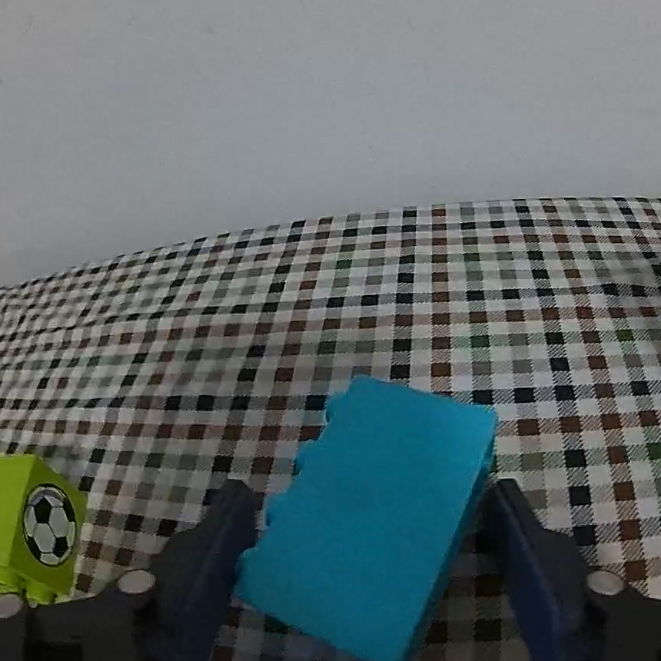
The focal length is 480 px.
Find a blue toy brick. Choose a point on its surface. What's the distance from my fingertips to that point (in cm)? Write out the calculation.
Where the fingertips would meet: at (367, 496), depth ≈ 12.9 cm
Blue toy brick: at (350, 560), depth ≈ 10.0 cm
Ahead = object depth − fingertip depth = 10.0 − 12.9 = -2.9 cm
Right of the fingertips ≈ -0.4 cm
Down from the fingertips ≈ 0.7 cm
Distance = √(ahead² + right² + down²) = √((-2.9)² + (-0.4)² + 0.7²) = 3.0 cm
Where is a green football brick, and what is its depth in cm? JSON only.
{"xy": [21, 522], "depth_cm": 12.2}
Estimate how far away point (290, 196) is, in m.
0.24
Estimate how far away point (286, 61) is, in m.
0.18
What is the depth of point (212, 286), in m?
0.22
